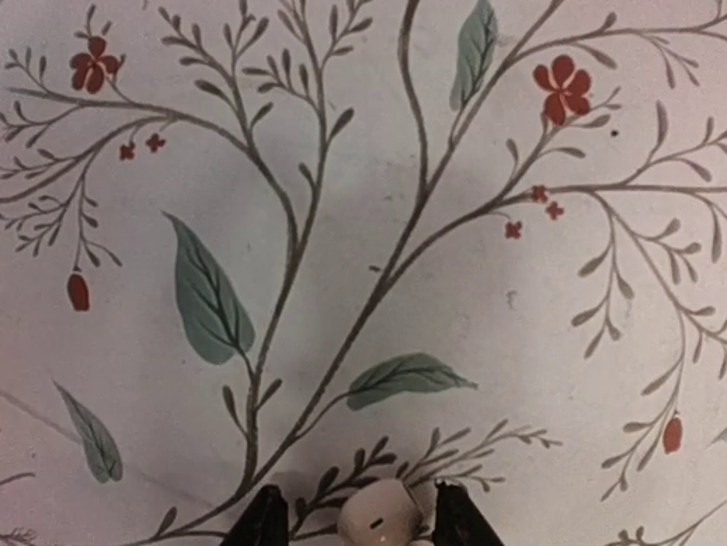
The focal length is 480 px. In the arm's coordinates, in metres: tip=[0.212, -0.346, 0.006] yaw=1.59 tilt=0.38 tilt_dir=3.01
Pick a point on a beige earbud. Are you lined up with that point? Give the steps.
Beige earbud: at (379, 521)
Spot straight below the gripper: (362, 505)
Offset right in the picture ≈ 0.004 m
Offset up in the picture ≈ 0.000 m
Picture right, in the arm's axes = (cos(yaw), sin(yaw)) = (cos(1.59), sin(1.59)) = (-0.019, 1.000)
Picture up, in the arm's axes = (-sin(yaw), cos(yaw)) = (-1.000, -0.019)
Move = offset right · picture right + offset up · picture up = 0.004 · (-0.019, 1.000) + 0.000 · (-1.000, -0.019) = (0.000, 0.004) m
New position = tip + move = (0.212, -0.346) + (0.000, 0.004) = (0.212, -0.342) m
Distance to move = √(0.000² + 0.004²) = 0.004 m
Lined up (within 0.02 m)? 0.004 < 0.02, so yes
